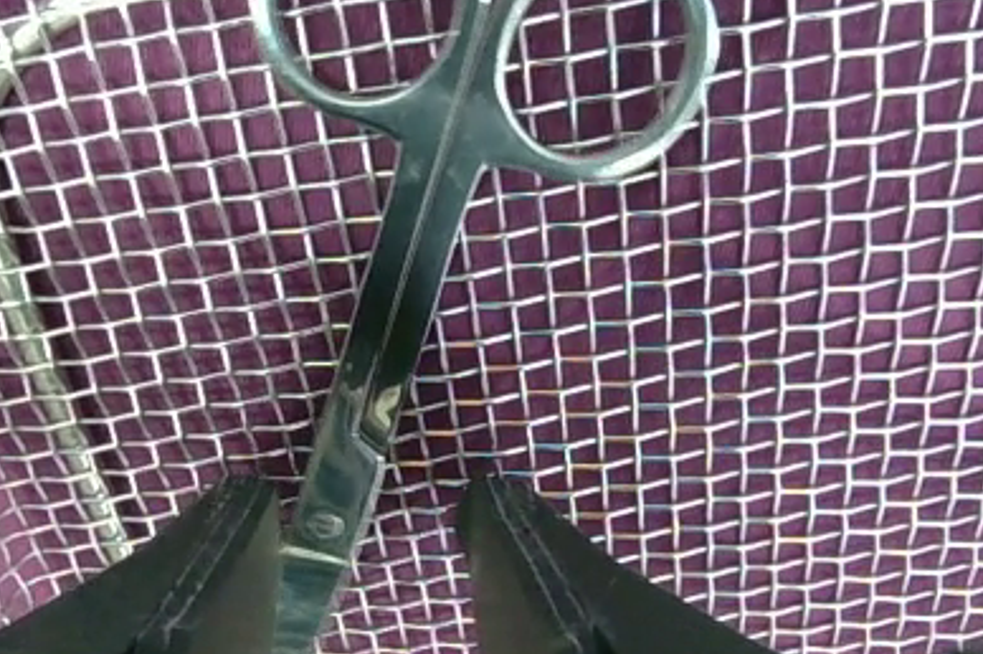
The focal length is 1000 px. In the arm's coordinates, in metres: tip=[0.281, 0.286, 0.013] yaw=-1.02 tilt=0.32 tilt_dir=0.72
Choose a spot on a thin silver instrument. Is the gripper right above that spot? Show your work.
Thin silver instrument: at (457, 128)
Spot straight below the gripper: (355, 484)
Error right in the picture ≈ 0.012 m
Error up in the picture ≈ 0.056 m
Picture right, in the arm's axes = (cos(yaw), sin(yaw)) = (cos(-1.02), sin(-1.02)) = (0.523, -0.852)
Picture up, in the arm's axes = (-sin(yaw), cos(yaw)) = (0.852, 0.523)
Move = error right × picture right + error up × picture up = 0.012 × (0.523, -0.852) + 0.056 × (0.852, 0.523) = (0.054, 0.019) m
Goal = tip + move = (0.281, 0.286) + (0.054, 0.019) = (0.335, 0.305) m
Length of the move = √(0.054² + 0.019²) = 0.057 m
Lined up (within 0.02 m)? 0.057 ≥ 0.02, so no
